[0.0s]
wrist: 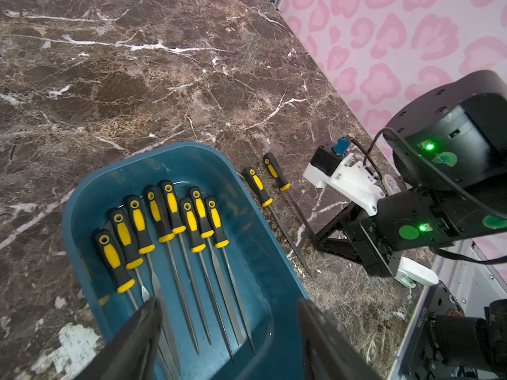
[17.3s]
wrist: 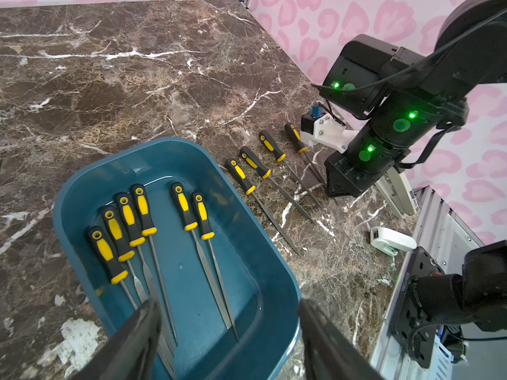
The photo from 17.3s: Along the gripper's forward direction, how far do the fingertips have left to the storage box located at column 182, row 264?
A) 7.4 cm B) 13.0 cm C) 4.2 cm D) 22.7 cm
B
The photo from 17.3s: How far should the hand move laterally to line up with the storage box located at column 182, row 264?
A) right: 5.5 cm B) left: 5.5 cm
B
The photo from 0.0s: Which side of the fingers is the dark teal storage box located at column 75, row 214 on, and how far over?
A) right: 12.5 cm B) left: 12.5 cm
B
